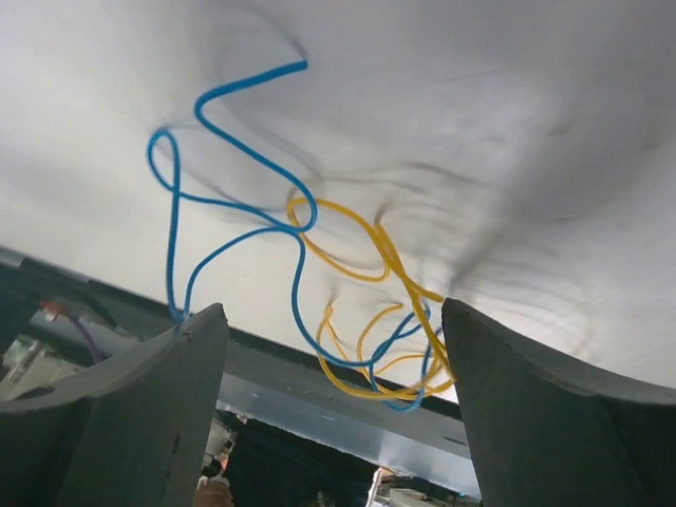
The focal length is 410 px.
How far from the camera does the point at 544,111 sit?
0.265ft

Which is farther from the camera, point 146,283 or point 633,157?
point 146,283

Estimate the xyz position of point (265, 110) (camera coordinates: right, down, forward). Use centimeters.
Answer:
(-1.8, -3.8, 10.6)

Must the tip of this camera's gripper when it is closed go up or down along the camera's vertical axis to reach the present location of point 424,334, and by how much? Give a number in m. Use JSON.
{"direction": "down", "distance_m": 0.020}

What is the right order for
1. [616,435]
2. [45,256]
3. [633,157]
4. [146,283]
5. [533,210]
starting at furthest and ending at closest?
1. [45,256]
2. [146,283]
3. [533,210]
4. [633,157]
5. [616,435]

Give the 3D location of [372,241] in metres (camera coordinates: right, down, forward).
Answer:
(0.012, -0.005, 0.140)

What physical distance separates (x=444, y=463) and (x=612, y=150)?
20.11 inches

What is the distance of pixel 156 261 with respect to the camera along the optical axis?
0.228 metres

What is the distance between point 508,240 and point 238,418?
3.170ft

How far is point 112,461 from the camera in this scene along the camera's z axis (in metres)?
0.072

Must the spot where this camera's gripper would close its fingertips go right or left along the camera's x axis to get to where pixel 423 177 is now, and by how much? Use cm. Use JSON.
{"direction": "right", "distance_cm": 2.4}

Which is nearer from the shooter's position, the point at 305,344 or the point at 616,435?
the point at 616,435

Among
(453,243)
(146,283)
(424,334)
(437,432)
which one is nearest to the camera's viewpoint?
(453,243)

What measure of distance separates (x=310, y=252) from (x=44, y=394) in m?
0.103

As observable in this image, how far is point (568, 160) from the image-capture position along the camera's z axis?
8.8 cm

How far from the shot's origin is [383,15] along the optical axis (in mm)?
76

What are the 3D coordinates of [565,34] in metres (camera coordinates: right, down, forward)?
(0.039, -0.037, 0.068)

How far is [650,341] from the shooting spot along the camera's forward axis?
0.447ft

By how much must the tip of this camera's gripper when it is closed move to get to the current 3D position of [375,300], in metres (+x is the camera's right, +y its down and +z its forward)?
(0.018, 0.002, 0.030)

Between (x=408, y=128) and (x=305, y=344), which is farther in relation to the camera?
(x=305, y=344)

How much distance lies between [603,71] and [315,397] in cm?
36.4

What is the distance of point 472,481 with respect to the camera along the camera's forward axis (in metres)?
0.565

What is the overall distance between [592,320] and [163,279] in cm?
22.6

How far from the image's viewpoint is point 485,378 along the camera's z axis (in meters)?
0.107

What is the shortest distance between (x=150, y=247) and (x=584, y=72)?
0.202 m

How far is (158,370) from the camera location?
90mm

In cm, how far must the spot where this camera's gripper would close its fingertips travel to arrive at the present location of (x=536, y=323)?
7.6
